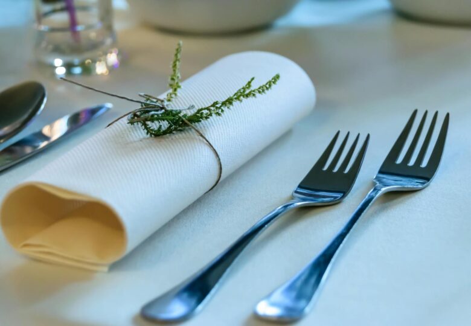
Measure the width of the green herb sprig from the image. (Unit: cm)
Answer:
Maybe 4.0 cm.
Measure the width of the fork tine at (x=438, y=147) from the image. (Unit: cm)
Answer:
Maybe 0.4 cm.
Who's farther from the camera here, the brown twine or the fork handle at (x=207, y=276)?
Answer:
Probably the brown twine.
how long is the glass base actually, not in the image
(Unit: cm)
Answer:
close to 5.3 cm
